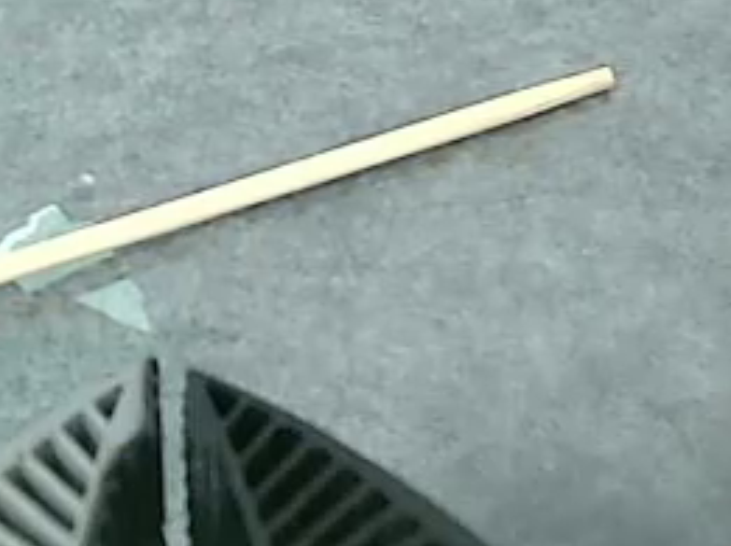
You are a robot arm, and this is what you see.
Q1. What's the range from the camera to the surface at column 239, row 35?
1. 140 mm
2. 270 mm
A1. 2. 270 mm

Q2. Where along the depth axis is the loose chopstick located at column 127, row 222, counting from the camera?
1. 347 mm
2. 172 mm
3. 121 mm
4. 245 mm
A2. 4. 245 mm

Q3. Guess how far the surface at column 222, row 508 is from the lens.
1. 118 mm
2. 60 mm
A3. 1. 118 mm

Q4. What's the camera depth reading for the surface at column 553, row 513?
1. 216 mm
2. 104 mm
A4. 1. 216 mm

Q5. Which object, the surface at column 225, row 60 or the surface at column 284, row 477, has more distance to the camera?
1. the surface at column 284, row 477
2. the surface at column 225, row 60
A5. 2. the surface at column 225, row 60

